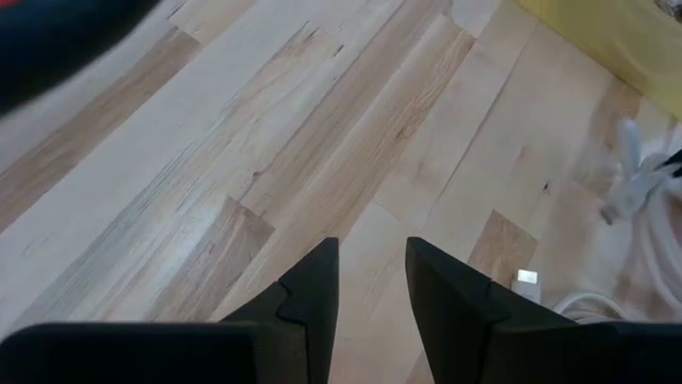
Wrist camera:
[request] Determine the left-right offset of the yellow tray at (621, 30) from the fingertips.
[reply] 25.6 centimetres to the right.
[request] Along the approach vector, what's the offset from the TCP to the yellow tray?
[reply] 26.6 centimetres.
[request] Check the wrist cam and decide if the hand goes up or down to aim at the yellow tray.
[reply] Up.
